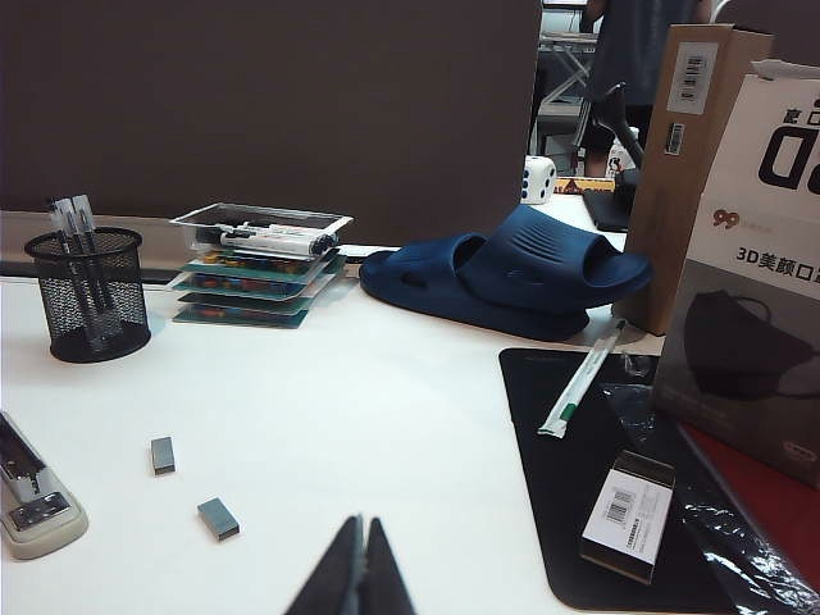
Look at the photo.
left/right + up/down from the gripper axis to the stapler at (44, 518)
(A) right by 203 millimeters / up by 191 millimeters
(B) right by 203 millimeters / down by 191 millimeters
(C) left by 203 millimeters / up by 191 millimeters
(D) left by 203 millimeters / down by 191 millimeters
D
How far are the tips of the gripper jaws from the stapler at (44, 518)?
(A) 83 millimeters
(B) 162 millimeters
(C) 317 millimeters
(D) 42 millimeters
C
